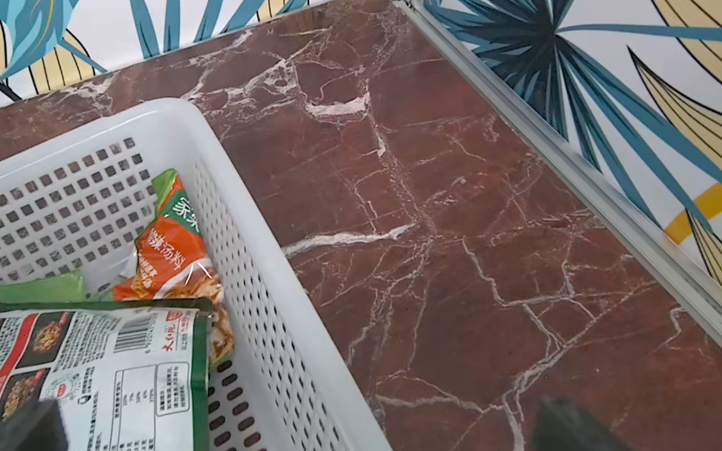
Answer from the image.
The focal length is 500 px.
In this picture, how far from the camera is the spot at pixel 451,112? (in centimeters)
Relative to the camera, the spot at pixel 451,112 sits at a depth of 48.2cm.
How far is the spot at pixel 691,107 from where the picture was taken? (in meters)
The distance from the camera to the spot at pixel 691,107 is 0.376m.
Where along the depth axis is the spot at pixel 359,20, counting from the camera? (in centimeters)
The range from the camera to the spot at pixel 359,20 is 58.6cm.
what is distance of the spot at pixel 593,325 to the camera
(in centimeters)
The spot at pixel 593,325 sits 35.8cm from the camera.
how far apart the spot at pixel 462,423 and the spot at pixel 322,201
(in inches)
From the spot at pixel 462,423 to the spot at pixel 322,201 it is 7.3in.
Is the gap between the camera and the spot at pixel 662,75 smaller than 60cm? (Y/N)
Y.
